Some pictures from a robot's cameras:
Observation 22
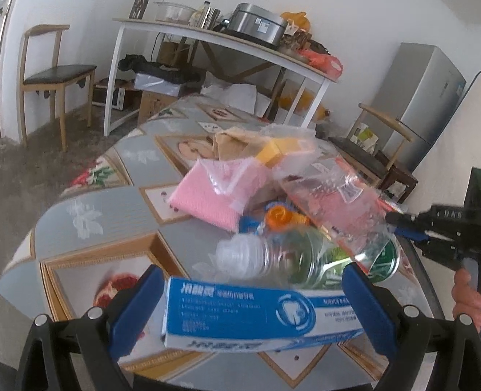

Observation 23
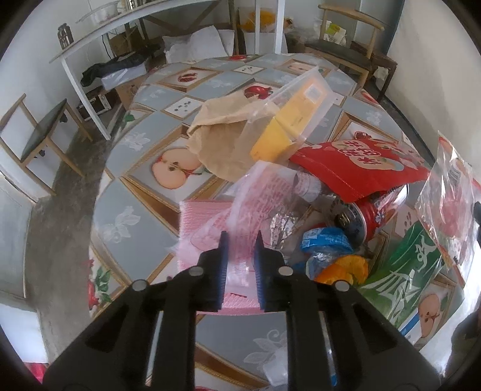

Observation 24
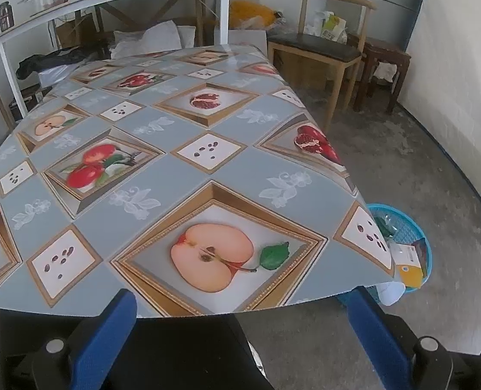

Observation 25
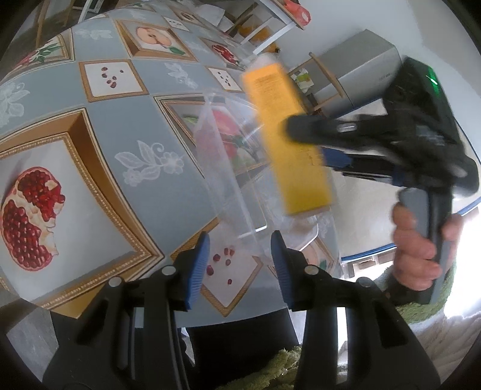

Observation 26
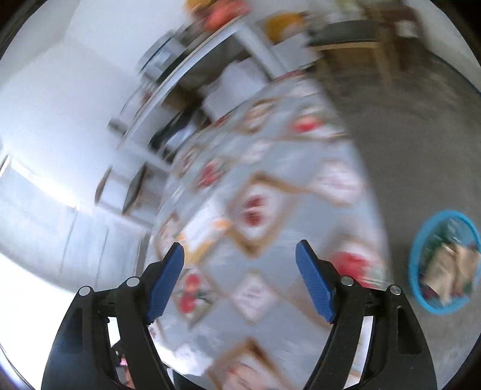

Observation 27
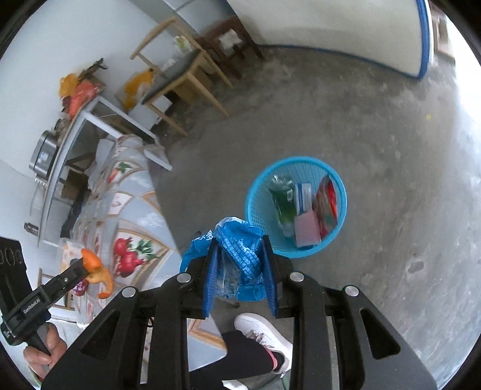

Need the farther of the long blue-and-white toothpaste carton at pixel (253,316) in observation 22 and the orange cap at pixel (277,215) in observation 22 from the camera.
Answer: the orange cap
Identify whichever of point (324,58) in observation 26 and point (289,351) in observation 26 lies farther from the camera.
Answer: point (324,58) in observation 26
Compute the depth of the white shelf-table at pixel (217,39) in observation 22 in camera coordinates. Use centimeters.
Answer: 88.1 centimetres
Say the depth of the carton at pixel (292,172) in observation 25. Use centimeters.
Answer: 12.4 centimetres
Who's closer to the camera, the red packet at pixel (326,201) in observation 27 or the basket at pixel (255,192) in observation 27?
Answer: the red packet
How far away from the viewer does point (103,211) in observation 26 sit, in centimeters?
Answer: 154.2 centimetres
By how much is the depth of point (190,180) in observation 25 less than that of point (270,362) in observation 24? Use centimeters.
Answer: 40.5 centimetres
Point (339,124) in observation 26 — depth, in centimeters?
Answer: 32.2 centimetres
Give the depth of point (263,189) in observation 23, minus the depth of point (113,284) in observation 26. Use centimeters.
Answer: -133.7 centimetres
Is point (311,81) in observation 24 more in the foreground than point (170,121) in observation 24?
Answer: nope
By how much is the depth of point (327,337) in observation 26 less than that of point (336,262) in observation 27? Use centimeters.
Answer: 35.6 centimetres
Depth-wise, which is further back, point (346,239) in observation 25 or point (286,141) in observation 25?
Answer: point (346,239) in observation 25
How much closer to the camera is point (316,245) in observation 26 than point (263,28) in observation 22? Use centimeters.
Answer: 64.7 centimetres
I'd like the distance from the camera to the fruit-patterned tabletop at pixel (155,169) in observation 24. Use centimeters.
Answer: 30.2 centimetres
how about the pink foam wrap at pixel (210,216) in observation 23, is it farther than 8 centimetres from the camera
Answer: yep
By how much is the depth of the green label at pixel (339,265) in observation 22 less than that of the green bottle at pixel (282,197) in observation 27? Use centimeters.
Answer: 29.1 centimetres
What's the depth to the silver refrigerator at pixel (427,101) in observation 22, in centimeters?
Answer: 140.4 centimetres
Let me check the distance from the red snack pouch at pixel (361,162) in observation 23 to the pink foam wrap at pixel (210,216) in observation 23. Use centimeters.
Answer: 16.0 centimetres
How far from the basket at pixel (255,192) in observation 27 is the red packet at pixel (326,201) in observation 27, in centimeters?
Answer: 19.1 centimetres
